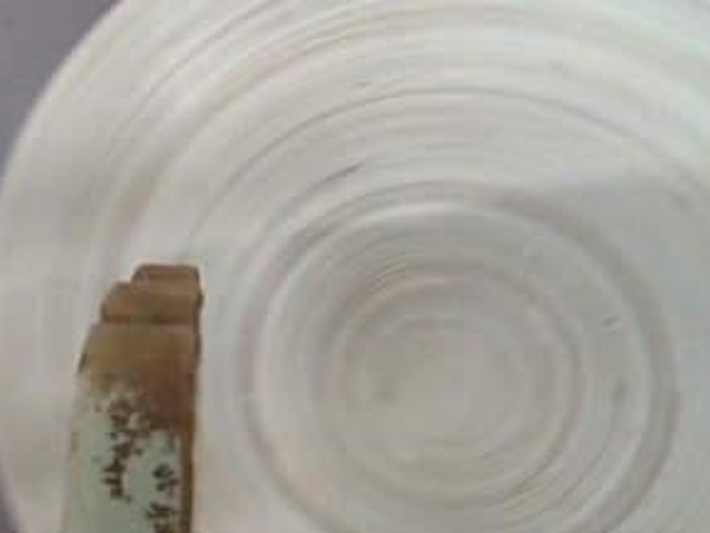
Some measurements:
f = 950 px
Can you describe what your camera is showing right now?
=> I see a large, round, whitish object with concentric rings filling most of the view, and a worn brown and pale green stepped finger, probably my gripper's, at the lower left.
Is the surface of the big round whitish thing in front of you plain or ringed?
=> Ringed, with concentric circles
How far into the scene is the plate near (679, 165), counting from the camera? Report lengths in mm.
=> 271 mm
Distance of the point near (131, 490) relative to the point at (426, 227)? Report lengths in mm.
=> 182 mm
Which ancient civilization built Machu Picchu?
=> Machu Picchu was built by the Inca in the fifteenth century.
